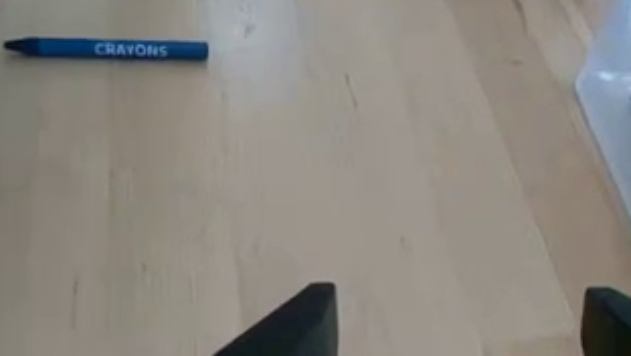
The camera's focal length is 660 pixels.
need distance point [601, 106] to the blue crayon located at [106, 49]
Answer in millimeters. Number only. 250
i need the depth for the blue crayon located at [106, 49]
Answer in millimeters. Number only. 321
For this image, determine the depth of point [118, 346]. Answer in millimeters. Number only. 237
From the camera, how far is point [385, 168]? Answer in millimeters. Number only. 307
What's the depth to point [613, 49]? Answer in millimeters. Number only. 329
